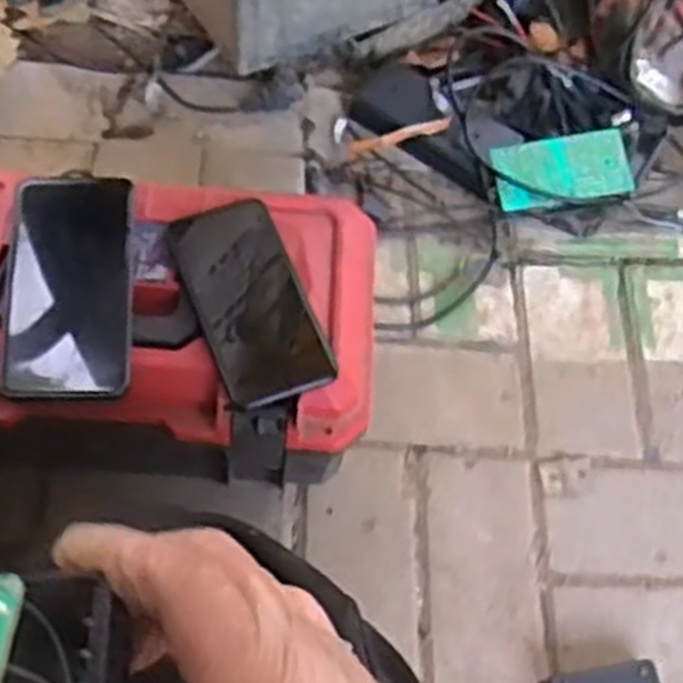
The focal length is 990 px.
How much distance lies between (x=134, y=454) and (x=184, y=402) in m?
0.112

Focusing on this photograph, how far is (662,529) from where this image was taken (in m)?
0.800

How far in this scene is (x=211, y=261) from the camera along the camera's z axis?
911 millimetres

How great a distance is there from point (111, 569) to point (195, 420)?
397 millimetres

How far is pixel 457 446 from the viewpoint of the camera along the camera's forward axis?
823mm

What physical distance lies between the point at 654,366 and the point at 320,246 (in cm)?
35.2

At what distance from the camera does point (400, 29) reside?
101.8cm

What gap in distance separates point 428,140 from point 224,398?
42.2 cm

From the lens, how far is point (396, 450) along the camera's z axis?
814 mm

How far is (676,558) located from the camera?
0.787m

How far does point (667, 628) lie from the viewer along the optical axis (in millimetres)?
761

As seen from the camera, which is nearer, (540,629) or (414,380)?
(540,629)

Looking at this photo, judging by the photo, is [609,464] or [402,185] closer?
[609,464]

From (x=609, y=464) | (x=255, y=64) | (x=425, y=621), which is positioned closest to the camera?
(x=425, y=621)

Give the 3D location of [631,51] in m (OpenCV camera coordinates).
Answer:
(0.275, -0.275, 0.955)

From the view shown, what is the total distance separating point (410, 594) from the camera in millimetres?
759

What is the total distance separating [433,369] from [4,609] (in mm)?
645

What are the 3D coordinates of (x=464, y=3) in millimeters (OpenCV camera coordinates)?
(125, -344, 1023)

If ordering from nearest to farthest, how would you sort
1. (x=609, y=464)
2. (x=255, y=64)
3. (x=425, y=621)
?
(x=425, y=621) → (x=609, y=464) → (x=255, y=64)

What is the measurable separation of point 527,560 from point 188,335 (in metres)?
0.336

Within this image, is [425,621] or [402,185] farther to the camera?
[402,185]

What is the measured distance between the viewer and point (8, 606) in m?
0.237

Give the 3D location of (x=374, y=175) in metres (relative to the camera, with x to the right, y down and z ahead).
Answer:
(0.031, -0.157, 0.948)
